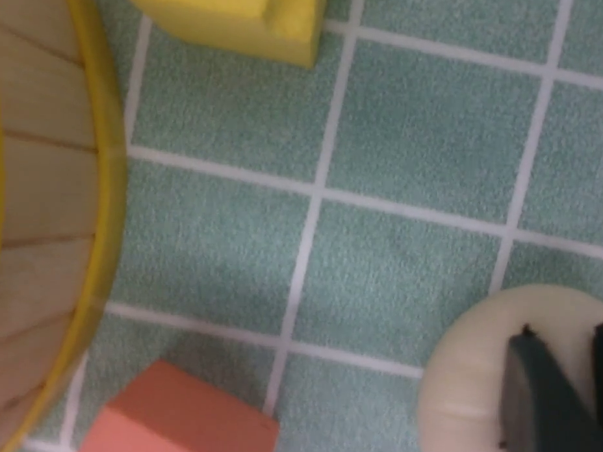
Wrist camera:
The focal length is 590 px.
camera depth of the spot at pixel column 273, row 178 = 5.7 inches
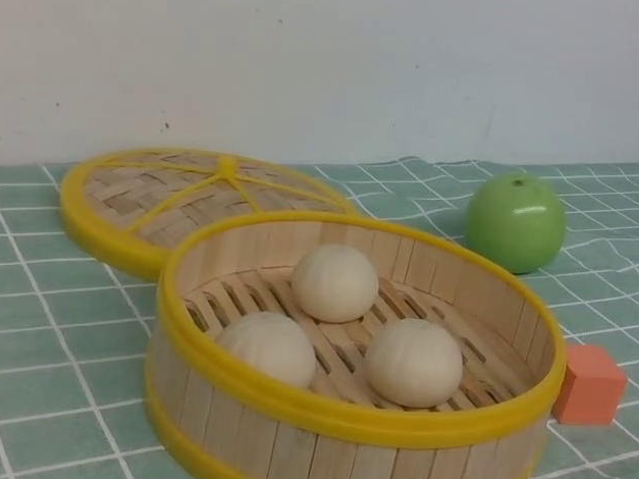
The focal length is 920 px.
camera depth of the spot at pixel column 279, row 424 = 15.9 inches
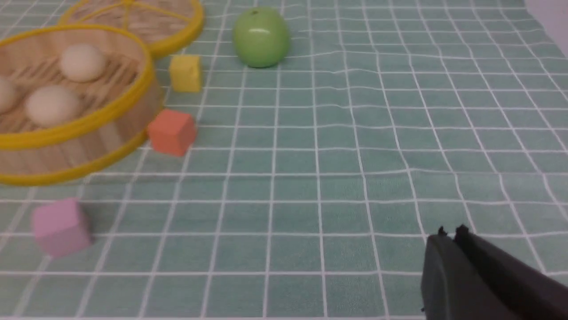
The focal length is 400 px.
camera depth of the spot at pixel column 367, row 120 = 19.0 inches
